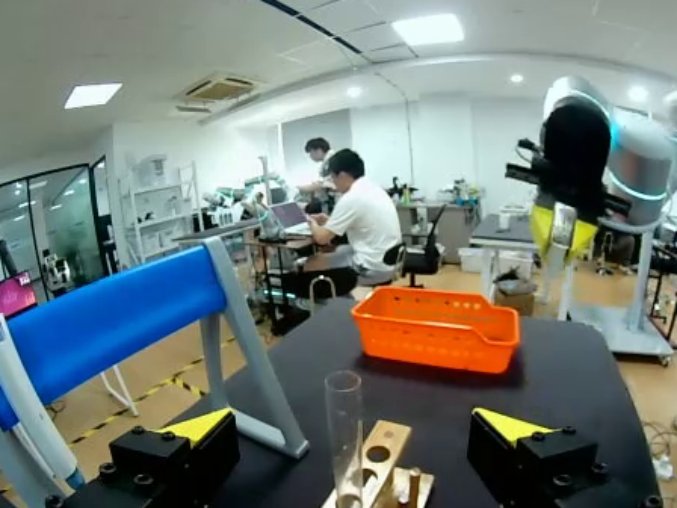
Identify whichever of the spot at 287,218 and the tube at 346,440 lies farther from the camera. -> Checking the spot at 287,218 against the tube at 346,440, the farther from the camera turns out to be the spot at 287,218.
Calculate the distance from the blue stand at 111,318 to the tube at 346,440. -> The 3D distance between the blue stand at 111,318 and the tube at 346,440 comes to 21 centimeters.
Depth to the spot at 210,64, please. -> The depth of the spot at 210,64 is 290 centimeters.
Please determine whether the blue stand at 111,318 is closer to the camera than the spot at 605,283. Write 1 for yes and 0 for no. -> 1
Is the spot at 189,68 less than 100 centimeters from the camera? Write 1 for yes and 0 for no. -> 0
